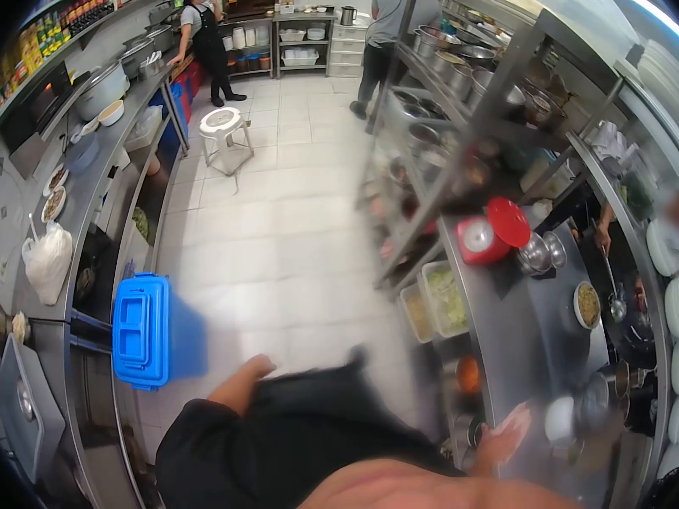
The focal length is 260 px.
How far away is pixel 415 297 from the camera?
4.384ft

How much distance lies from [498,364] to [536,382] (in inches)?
7.38

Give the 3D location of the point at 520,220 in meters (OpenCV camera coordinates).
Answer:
(0.533, -0.101, 0.632)

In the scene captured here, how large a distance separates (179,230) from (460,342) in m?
1.948

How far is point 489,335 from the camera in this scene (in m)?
0.649

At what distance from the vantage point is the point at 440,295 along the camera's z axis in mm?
1023

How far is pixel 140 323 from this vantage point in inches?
30.60

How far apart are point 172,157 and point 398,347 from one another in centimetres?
222.0

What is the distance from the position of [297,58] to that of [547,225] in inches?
128.37

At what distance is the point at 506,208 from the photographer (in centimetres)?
65.0

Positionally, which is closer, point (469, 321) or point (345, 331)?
point (469, 321)

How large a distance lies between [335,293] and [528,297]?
3.410 feet

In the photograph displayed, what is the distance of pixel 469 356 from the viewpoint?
2.874ft

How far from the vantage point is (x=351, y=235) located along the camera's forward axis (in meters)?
1.787

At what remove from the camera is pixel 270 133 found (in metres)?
2.233

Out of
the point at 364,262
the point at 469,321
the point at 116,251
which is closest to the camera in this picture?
the point at 469,321

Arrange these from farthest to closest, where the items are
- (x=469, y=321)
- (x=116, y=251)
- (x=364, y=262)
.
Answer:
1. (x=364, y=262)
2. (x=116, y=251)
3. (x=469, y=321)

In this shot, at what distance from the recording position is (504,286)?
2.360ft

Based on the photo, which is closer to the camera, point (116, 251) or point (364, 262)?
point (116, 251)

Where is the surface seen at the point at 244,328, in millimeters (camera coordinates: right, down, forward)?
(-533, 408, 1347)

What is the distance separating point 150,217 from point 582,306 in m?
2.513

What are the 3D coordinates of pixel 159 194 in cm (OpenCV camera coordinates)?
(-139.1, -45.7, 162.2)
